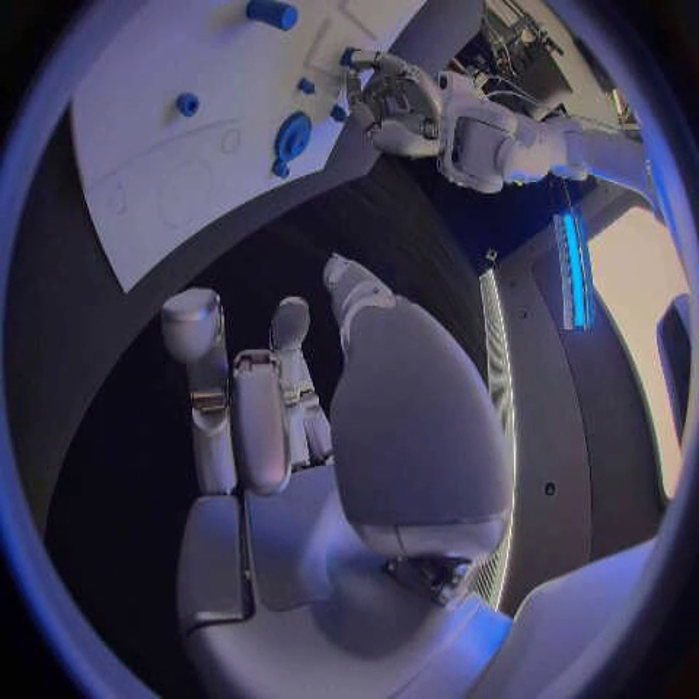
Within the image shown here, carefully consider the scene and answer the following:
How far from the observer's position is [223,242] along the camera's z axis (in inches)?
10.34

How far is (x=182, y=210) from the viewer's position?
143mm

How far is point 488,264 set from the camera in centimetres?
226.1

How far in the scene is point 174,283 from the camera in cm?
20.7

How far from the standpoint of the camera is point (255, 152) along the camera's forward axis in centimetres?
17.8

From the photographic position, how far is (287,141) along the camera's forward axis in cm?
19.7

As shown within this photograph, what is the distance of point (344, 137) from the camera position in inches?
13.15

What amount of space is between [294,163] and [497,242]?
9.610ft

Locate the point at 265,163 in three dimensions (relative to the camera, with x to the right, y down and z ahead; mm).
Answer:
(-105, -201, 210)

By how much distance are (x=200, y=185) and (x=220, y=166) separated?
27 millimetres

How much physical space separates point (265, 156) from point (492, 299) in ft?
8.56

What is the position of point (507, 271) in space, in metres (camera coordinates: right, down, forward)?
(2.106, -0.795, 1.933)

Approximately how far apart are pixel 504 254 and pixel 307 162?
2.99 m

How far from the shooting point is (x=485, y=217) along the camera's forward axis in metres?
1.93

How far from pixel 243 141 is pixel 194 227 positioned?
97 mm

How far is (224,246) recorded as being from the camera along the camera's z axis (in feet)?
0.89

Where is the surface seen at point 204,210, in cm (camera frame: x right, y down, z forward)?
(-16.2, -13.0, 17.4)
